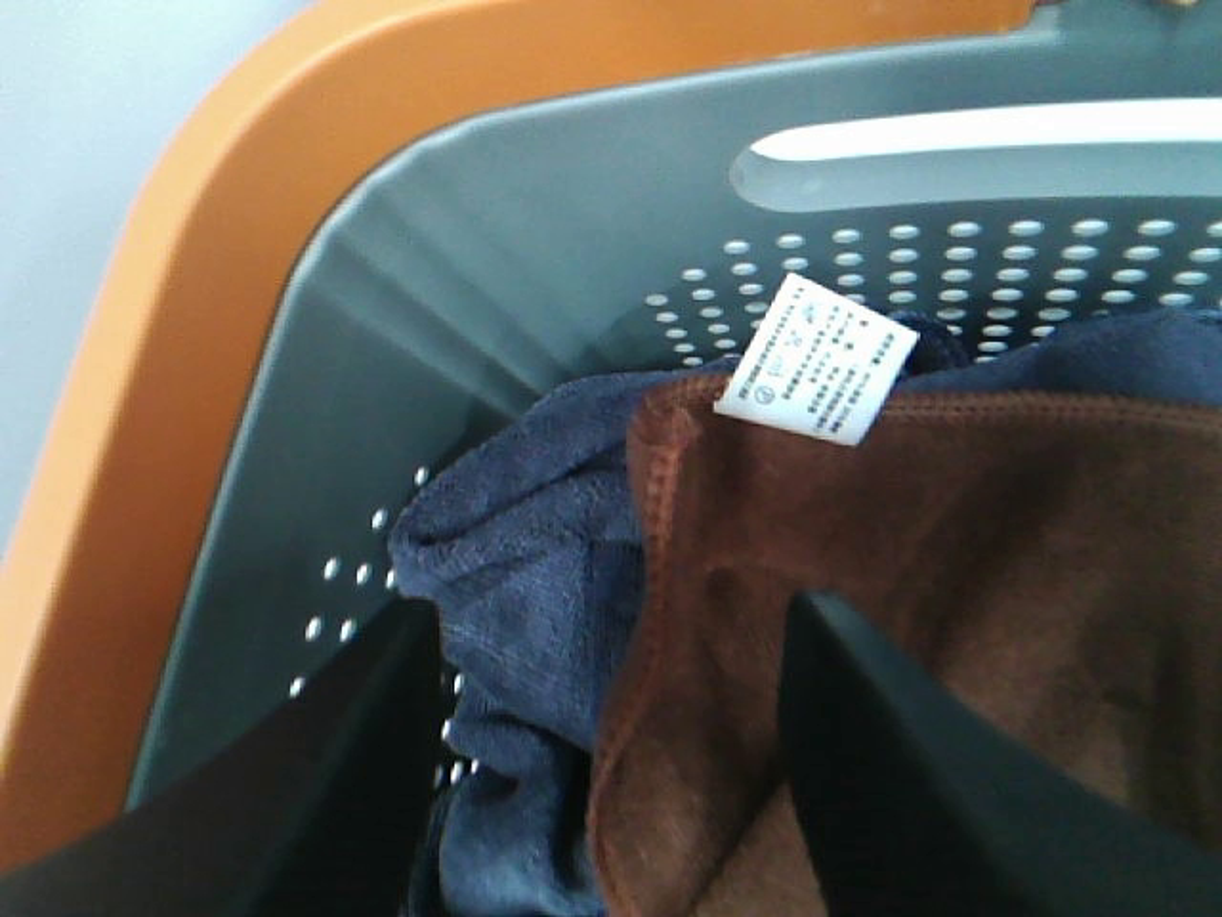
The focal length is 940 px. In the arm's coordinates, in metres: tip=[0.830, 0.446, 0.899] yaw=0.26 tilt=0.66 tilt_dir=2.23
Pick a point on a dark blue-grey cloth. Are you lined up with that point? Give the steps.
Dark blue-grey cloth: pixel (518, 574)
Going straight down, the gripper lands at: (682, 659)
Error right in the picture ≈ -0.035 m
Error up in the picture ≈ 0.017 m
Picture right, in the arm's axes = (cos(yaw), sin(yaw)) = (cos(0.26), sin(0.26)) = (0.966, 0.257)
Picture up, in the arm's axes = (-sin(yaw), cos(yaw)) = (-0.257, 0.966)
Move = error right · picture right + error up · picture up = -0.035 · (0.966, 0.257) + 0.017 · (-0.257, 0.966) = (-0.038, 0.007) m
New position = tip + move = (0.830, 0.446) + (-0.038, 0.007) = (0.792, 0.453) m
Distance to move = √((-0.038)² + 0.007²) = 0.039 m
Lined up (within 0.02 m)? 0.039 ≥ 0.02, so no
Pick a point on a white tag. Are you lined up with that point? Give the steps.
White tag: pixel (812, 360)
Going straight down, the gripper lands at: (682, 659)
Error right in the picture ≈ 0.025 m
Error up in the picture ≈ 0.055 m
Picture right, in the arm's axes = (cos(yaw), sin(yaw)) = (cos(0.26), sin(0.26)) = (0.966, 0.257)
Picture up, in the arm's axes = (-sin(yaw), cos(yaw)) = (-0.257, 0.966)
Move = error right · picture right + error up · picture up = 0.025 · (0.966, 0.257) + 0.055 · (-0.257, 0.966) = (0.010, 0.060) m
New position = tip + move = (0.830, 0.446) + (0.010, 0.060) = (0.840, 0.506) m
Distance to move = √(0.010² + 0.060²) = 0.061 m
Lined up (within 0.02 m)? 0.061 ≥ 0.02, so no
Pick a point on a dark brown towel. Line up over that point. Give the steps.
Dark brown towel: pixel (953, 553)
Going straight down, the gripper lands at: (682, 659)
Error right in the picture ≈ 0.048 m
Error up in the picture ≈ 0.020 m
Picture right, in the arm's axes = (cos(yaw), sin(yaw)) = (cos(0.26), sin(0.26)) = (0.966, 0.257)
Picture up, in the arm's axes = (-sin(yaw), cos(yaw)) = (-0.257, 0.966)
Move = error right · picture right + error up · picture up = 0.048 · (0.966, 0.257) + 0.020 · (-0.257, 0.966) = (0.041, 0.032) m
New position = tip + move = (0.830, 0.446) + (0.041, 0.032) = (0.871, 0.478) m
Distance to move = √(0.041² + 0.032²) = 0.052 m
Lined up already (within 0.02 m)? 0.052 ≥ 0.02, so no
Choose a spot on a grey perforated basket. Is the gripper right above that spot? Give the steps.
Grey perforated basket: pixel (478, 247)
Going straight down, the gripper lands at: (682, 659)
Error right in the picture ≈ -0.031 m
Error up in the picture ≈ 0.071 m
Picture right, in the arm's axes = (cos(yaw), sin(yaw)) = (cos(0.26), sin(0.26)) = (0.966, 0.257)
Picture up, in the arm's axes = (-sin(yaw), cos(yaw)) = (-0.257, 0.966)
Move = error right · picture right + error up · picture up = -0.031 · (0.966, 0.257) + 0.071 · (-0.257, 0.966) = (-0.048, 0.061) m
New position = tip + move = (0.830, 0.446) + (-0.048, 0.061) = (0.782, 0.507) m
Distance to move = √((-0.048)² + 0.061²) = 0.078 m
Lined up (within 0.02 m)? 0.078 ≥ 0.02, so no
